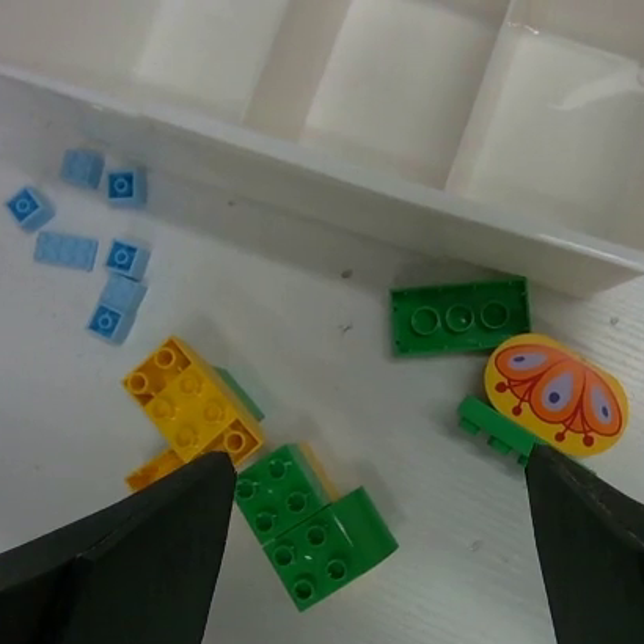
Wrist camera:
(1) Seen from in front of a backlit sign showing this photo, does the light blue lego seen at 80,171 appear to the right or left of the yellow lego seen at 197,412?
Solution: Left.
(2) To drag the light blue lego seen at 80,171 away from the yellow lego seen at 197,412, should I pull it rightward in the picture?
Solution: No.
